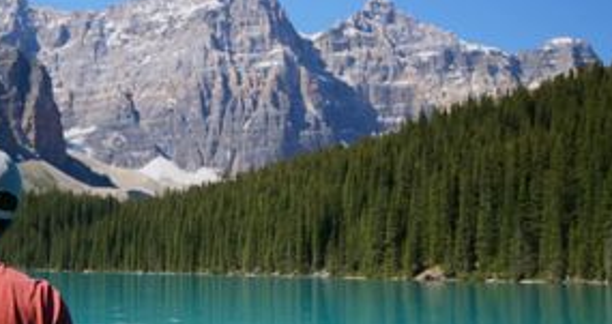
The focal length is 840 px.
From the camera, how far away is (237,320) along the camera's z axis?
41493 mm

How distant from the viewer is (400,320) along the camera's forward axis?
135 feet

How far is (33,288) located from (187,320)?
38.7 m

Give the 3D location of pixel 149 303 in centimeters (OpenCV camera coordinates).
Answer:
(-1064, 966, 5606)

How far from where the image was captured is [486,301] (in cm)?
5804

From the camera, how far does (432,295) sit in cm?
6839

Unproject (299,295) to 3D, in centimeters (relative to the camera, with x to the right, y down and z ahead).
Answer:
(-64, 1099, 6963)

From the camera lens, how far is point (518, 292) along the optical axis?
70.6 meters

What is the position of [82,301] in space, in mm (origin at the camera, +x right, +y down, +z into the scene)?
(-15460, 9715, 56585)

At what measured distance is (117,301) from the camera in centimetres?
5769

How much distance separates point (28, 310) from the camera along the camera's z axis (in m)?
3.40

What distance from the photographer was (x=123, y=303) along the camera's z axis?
55.2 metres

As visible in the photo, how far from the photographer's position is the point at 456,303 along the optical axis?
55523mm
